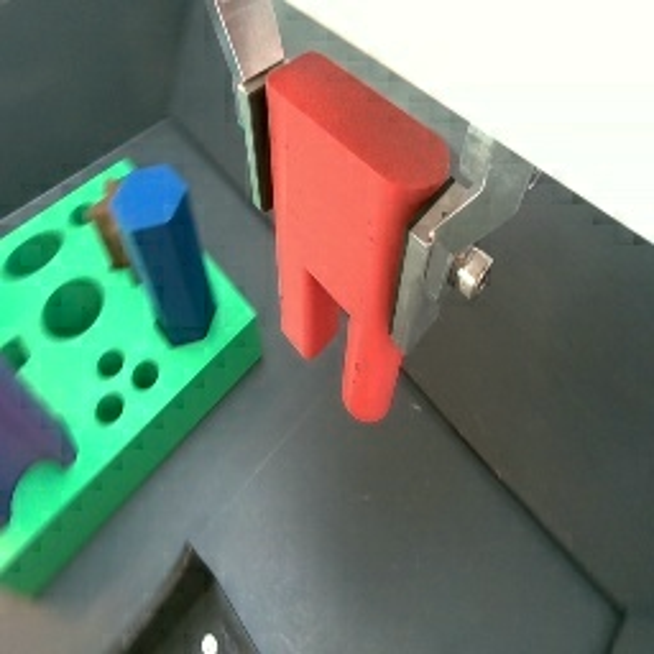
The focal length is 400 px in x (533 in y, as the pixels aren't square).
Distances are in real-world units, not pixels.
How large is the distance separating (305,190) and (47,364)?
291 millimetres

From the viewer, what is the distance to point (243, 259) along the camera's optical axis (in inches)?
17.37

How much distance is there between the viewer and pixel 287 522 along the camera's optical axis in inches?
12.59

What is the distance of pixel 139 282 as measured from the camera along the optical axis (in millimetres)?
362

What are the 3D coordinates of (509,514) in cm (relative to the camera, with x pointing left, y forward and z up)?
(-15.6, 32.3, -11.5)

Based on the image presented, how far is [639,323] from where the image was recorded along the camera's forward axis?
274 millimetres

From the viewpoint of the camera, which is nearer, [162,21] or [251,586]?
[251,586]

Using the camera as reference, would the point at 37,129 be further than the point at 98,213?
Yes

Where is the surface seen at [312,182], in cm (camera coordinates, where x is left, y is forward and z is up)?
(0.2, 13.4, 3.6)

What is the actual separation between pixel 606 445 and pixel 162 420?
13.17 inches

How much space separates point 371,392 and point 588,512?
0.23 meters

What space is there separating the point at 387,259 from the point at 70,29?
1.646ft

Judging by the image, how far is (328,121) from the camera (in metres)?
0.12

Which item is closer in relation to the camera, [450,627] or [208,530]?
[450,627]

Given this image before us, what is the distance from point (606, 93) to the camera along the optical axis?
0.06m

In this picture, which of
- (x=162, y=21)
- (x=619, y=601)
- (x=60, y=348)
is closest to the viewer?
(x=619, y=601)

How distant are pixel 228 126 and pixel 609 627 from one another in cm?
51.4

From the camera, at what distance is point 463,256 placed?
0.374ft

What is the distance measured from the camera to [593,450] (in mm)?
292

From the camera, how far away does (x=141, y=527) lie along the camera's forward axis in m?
0.32

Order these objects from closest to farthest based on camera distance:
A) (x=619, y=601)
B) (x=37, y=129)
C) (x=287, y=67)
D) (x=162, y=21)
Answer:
(x=287, y=67) < (x=619, y=601) < (x=37, y=129) < (x=162, y=21)

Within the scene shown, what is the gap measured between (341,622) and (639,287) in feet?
0.91

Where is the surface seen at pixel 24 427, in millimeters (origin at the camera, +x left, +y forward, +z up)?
(186, 248, -48)
